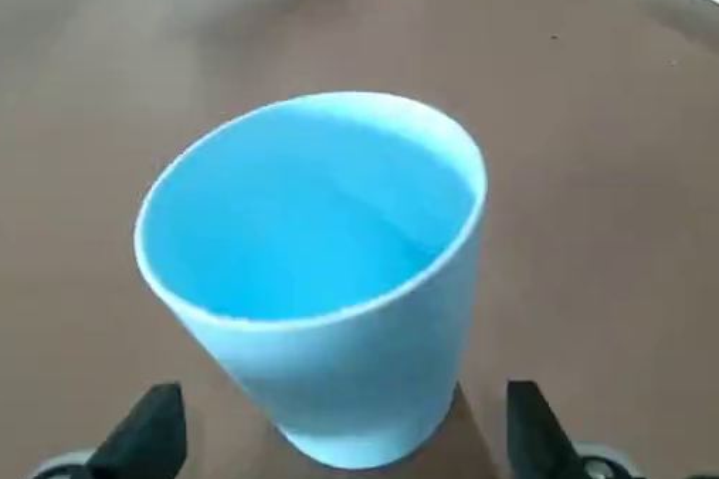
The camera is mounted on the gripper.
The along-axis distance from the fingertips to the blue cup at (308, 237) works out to 1.0 cm.
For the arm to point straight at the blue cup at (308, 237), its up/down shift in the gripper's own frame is 4.1 cm up.
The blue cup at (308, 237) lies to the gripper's left.
